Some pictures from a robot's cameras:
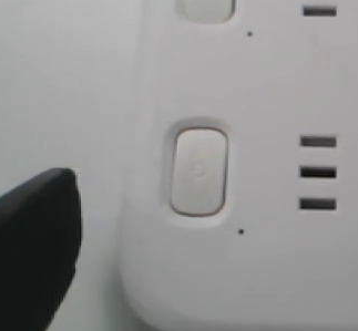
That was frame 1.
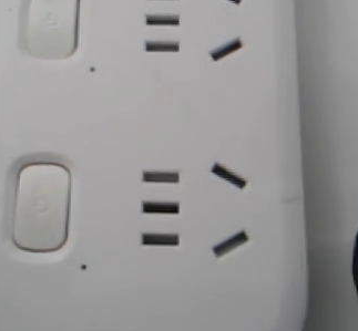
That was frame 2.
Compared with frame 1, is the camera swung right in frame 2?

yes

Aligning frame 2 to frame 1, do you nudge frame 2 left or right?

right

